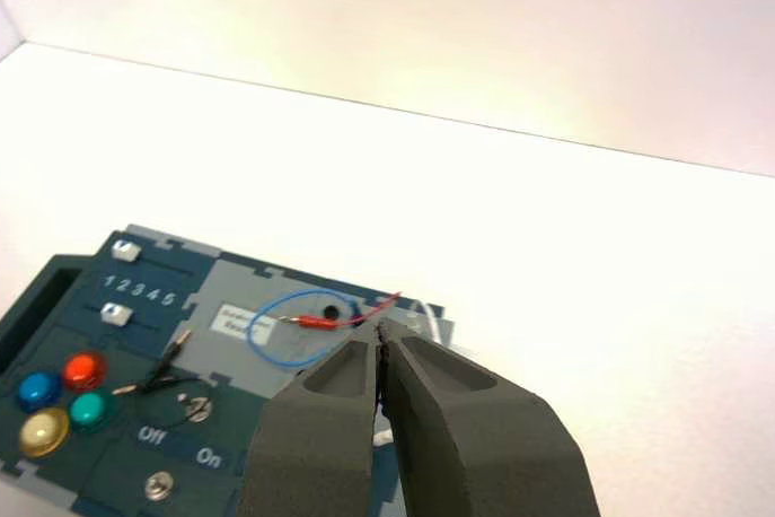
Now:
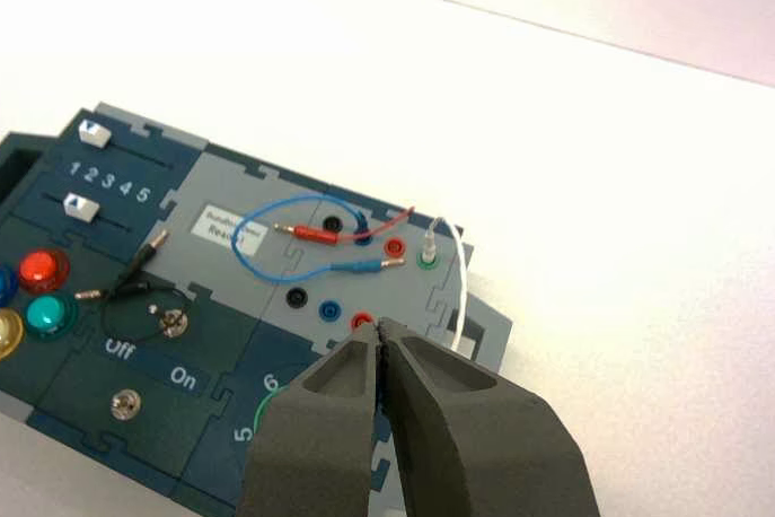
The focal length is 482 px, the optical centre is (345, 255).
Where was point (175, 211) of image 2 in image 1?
[196, 311]
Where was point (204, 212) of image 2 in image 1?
[221, 311]
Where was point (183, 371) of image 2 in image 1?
[208, 452]
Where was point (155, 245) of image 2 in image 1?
[180, 342]
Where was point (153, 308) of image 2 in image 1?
[181, 397]
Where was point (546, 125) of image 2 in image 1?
[512, 211]
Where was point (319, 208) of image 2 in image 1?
[319, 299]
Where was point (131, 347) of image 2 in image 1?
[162, 433]
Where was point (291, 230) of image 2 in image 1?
[296, 320]
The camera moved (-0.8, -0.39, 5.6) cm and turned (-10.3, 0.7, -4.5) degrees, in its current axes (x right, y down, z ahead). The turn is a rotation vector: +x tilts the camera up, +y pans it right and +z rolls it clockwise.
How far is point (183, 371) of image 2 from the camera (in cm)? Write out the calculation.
Match in image 1: (208, 452)
Lens distortion: small
With the camera's turn undone = (208, 452) rotated by (10.3, -0.7, 4.5) degrees = (198, 347)
Shift in y = 347 − 371 = -24 px
Pixels from centre = 347 − 255 = 92 px
Depth = (focal length × move down − pixels from centre × move ahead) ÷ shift = (482 × (-0.39) − 92 × 5.6) ÷ (-24) = (-187.98 − 515.2) ÷ (-24) = -703.18 ÷ (-24) = 29.3 cm
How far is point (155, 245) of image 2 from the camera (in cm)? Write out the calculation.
Match in image 1: (180, 342)
Lens distortion: small
With the camera's turn undone = (180, 342) rotated by (10.3, -0.7, 4.5) degrees = (173, 241)
Shift in x = 173 − 155 = 18 px
Pixels from centre = 173 − 345 = -172 px
Depth = (focal length × move right − pixels from centre × move ahead) ÷ shift = (482 × (-0.8) − (-172) × 5.6) ÷ 18 = (-385.6 − (-963.2)) ÷ 18 = 577.6 ÷ 18 = 32.1 cm
